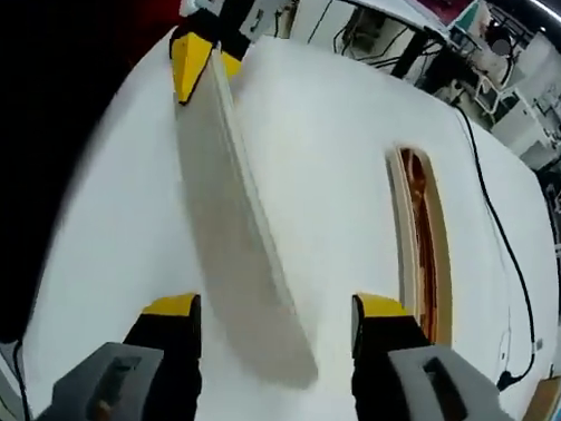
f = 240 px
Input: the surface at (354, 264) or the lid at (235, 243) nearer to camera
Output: the lid at (235, 243)
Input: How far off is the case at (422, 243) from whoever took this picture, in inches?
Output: 7.9 in
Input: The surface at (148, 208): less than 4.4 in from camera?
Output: no
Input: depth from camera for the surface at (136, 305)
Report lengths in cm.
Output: 13.7 cm
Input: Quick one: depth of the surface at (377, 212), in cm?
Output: 21.4 cm
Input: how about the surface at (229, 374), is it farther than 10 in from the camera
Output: no
